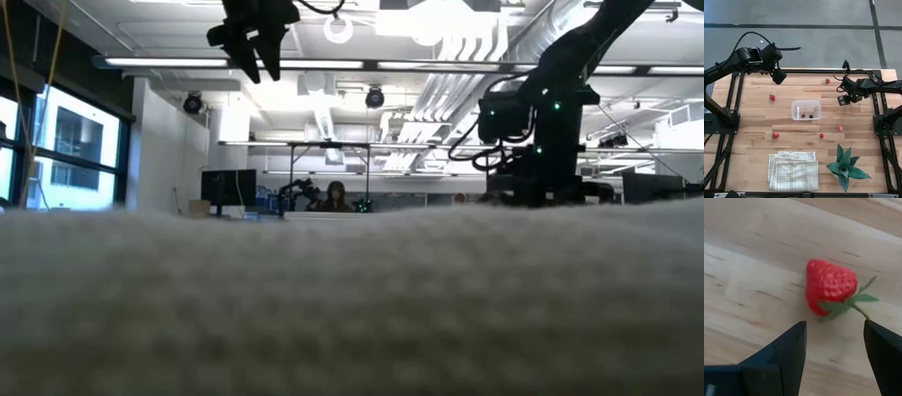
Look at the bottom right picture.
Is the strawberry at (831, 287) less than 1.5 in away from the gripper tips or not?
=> yes
